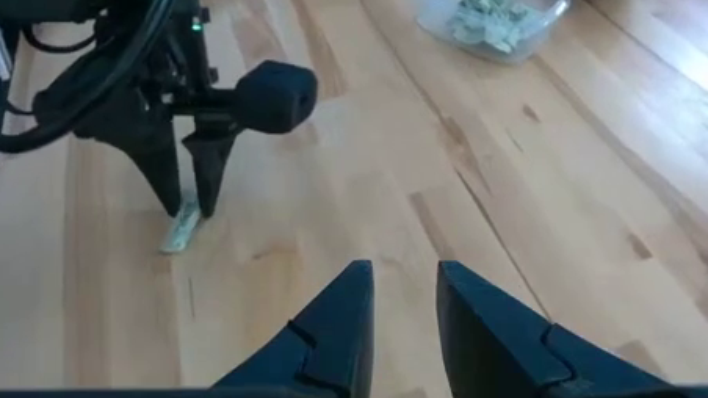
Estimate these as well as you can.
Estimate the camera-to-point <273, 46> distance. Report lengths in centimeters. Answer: 52.0
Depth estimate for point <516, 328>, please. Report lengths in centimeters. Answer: 7.4
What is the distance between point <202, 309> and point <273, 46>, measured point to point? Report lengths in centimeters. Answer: 29.1
